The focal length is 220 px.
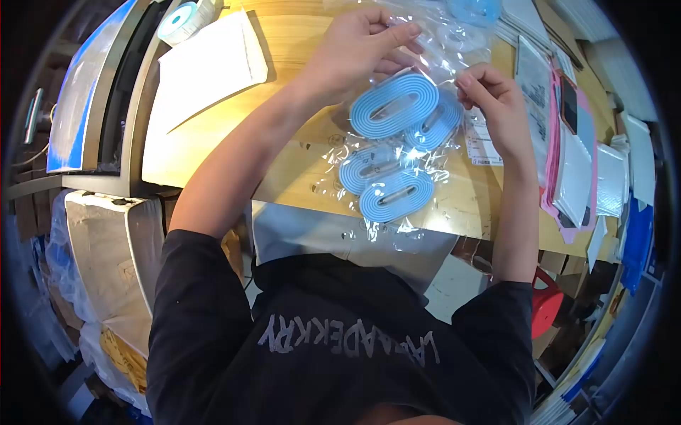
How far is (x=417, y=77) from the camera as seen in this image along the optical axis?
0.615 ft

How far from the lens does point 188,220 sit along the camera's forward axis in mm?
217

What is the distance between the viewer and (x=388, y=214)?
0.283 meters

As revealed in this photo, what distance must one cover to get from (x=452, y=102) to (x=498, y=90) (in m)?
0.080

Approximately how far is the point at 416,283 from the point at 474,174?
277mm

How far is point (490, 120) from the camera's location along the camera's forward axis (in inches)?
6.91

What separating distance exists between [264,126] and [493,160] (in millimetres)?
333

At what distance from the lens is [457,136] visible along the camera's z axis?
0.909 ft

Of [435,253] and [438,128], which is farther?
[435,253]

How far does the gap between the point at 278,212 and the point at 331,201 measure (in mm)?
182

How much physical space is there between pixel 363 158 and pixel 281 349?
0.779 feet

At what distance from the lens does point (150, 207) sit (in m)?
0.364

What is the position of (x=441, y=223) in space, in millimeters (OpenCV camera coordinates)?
(150, 13, 297)

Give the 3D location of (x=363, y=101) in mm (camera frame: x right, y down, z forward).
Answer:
(27, -125, 218)

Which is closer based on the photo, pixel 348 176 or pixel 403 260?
pixel 348 176

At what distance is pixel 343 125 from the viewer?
0.271 metres

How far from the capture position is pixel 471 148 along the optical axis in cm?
27.6

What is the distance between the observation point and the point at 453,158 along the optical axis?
0.280 meters

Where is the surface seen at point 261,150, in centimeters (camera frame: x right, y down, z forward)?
(-7.8, -6.4, 20.4)

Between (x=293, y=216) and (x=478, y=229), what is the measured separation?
34.2 cm
